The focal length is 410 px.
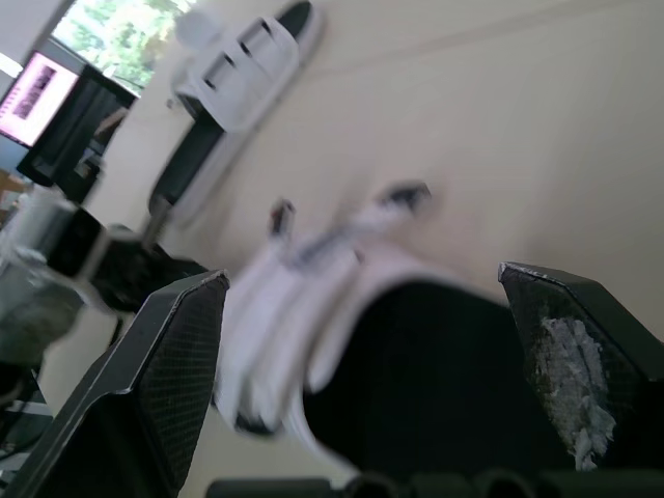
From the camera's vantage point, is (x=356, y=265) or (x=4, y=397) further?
(x=4, y=397)

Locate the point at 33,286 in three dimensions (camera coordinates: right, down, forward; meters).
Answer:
(-0.233, 0.026, 0.310)

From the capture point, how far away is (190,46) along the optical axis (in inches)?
17.75

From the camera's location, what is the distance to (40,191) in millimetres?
233

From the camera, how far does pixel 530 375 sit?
88 mm

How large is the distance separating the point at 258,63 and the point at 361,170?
0.544 ft

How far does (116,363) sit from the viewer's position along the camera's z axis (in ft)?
0.203

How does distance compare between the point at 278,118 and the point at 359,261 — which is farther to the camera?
the point at 278,118

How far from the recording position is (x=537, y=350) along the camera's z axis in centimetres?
8.4

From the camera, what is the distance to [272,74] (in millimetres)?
369

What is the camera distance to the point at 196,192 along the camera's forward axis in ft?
1.276

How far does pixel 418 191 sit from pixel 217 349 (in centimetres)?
16.5

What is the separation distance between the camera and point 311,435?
0.169 meters

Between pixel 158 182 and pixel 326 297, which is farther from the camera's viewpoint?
pixel 158 182

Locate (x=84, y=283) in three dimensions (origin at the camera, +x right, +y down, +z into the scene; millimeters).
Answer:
(-165, 20, 265)

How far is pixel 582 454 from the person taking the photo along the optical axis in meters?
0.070

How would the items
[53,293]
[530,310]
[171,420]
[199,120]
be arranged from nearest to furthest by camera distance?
[171,420] → [530,310] → [53,293] → [199,120]

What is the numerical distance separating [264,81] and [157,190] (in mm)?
165

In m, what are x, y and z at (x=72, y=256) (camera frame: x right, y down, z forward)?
(-0.157, 0.002, 0.241)

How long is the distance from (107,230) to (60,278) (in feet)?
0.139

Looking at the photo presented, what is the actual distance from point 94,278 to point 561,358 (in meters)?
0.277

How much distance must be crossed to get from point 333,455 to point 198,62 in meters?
0.366

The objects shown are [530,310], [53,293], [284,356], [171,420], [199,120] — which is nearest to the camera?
[171,420]
